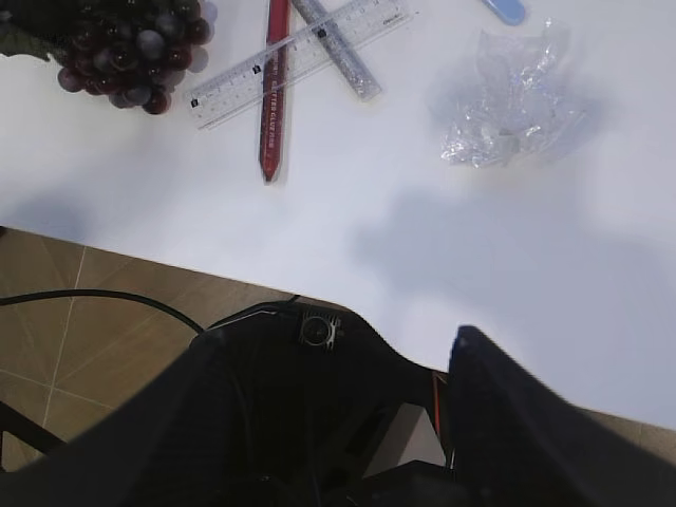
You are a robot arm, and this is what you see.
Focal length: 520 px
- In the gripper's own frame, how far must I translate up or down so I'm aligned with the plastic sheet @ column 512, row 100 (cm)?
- Move 2.1 centimetres up.
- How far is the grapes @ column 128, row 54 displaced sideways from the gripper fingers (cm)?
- Estimate: 12.9 centimetres to the left.
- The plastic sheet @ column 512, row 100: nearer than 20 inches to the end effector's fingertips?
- yes
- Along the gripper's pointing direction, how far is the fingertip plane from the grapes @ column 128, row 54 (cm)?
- About 26.0 centimetres.
